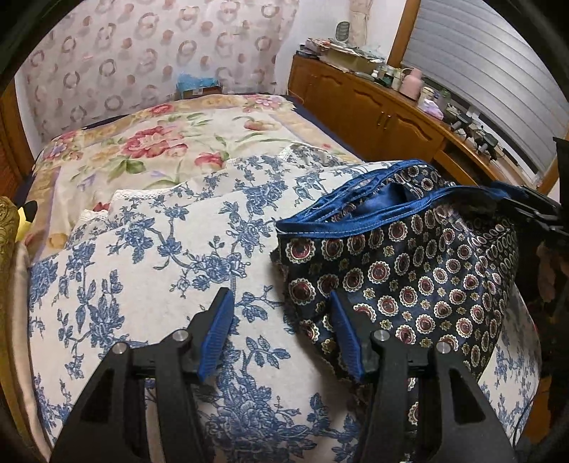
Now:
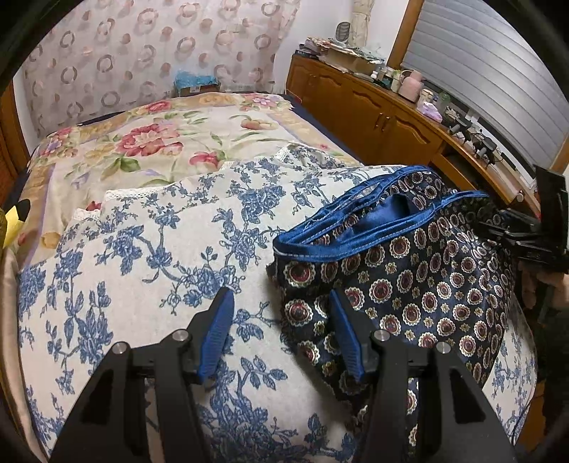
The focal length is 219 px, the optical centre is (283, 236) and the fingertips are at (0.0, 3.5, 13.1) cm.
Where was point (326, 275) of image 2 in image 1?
[327, 252]
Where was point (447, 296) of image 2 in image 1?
[444, 280]
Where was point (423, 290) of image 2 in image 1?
[419, 274]
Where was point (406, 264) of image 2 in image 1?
[403, 247]
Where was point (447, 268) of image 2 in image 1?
[443, 255]
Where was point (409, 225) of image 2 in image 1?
[407, 211]
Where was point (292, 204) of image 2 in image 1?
[294, 197]
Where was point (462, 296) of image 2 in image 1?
[458, 281]
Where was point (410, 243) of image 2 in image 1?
[407, 228]
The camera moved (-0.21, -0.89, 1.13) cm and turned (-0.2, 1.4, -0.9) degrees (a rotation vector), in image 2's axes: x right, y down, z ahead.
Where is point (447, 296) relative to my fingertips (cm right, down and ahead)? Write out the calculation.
In image 1: (444, 280)
Lens distortion: too large to triangulate
Estimated depth ≈ 14.3 cm
Right of the camera ≈ 14.1 cm
Down from the camera ≈ 5.1 cm
Offset = (right, down, depth) - fingertips = (14.1, 5.1, 14.3) - (0.0, 3.5, 13.1) = (14.1, 1.6, 1.2) cm
Between the fingers? no
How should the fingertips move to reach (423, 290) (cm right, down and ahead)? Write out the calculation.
In image 1: (419, 274)
Lens distortion: too large to triangulate
Estimated depth ≈ 14.2 cm
Right of the camera ≈ 11.0 cm
Down from the camera ≈ 4.2 cm
Offset = (right, down, depth) - fingertips = (11.0, 4.2, 14.2) - (0.0, 3.5, 13.1) = (11.0, 0.7, 1.1) cm
Between the fingers? no
